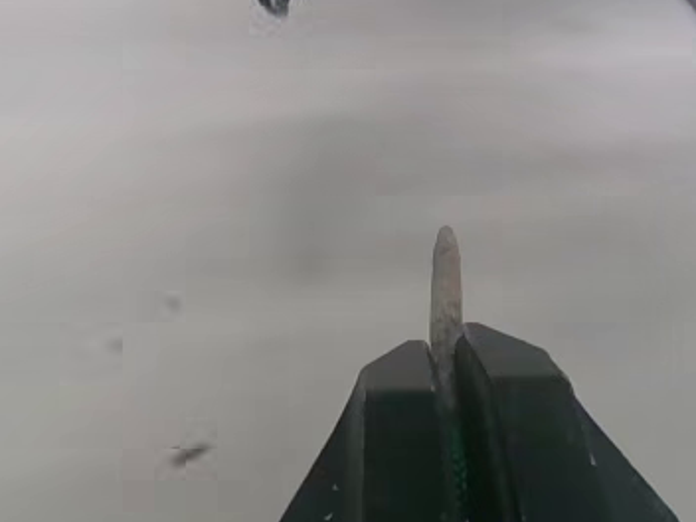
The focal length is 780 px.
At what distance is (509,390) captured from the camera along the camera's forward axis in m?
0.07

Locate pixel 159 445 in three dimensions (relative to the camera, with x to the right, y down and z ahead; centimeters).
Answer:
(-3.7, 3.7, 15.4)

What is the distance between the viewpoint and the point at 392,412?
0.240 ft

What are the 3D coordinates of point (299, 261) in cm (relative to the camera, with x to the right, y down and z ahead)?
(-1.2, 0.0, 18.8)

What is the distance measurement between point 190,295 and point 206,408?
0.109 feet

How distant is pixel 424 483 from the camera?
0.07 metres

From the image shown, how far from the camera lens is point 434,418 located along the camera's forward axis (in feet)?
0.24

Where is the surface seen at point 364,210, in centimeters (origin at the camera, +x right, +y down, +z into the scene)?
(0.4, -1.3, 19.9)

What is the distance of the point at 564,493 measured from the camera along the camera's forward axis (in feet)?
0.21

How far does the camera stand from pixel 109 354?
0.17m

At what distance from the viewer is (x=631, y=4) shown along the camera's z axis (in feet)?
0.90

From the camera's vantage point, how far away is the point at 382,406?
0.243 feet

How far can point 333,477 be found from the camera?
0.07 meters
